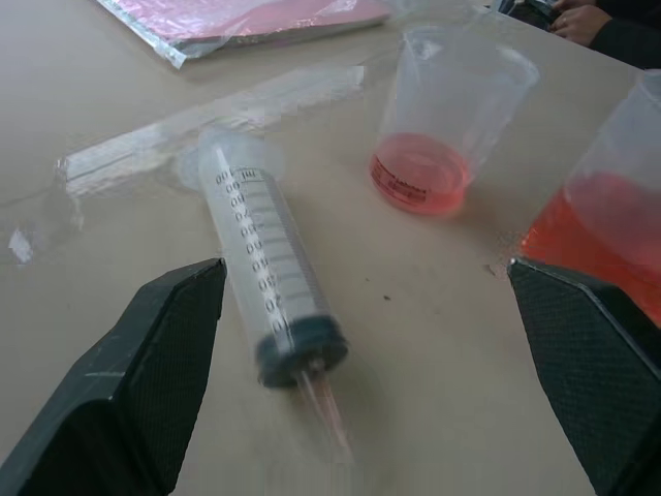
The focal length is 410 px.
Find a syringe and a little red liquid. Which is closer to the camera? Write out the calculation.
Syringe: pixel (292, 330), depth ≈ 13.6 cm
Little red liquid: pixel (430, 186), depth ≈ 22.5 cm
Depths: 13.6 < 22.5
Closer to the camera: syringe
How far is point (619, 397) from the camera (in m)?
0.064
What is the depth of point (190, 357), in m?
0.075
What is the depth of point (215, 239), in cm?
18.8
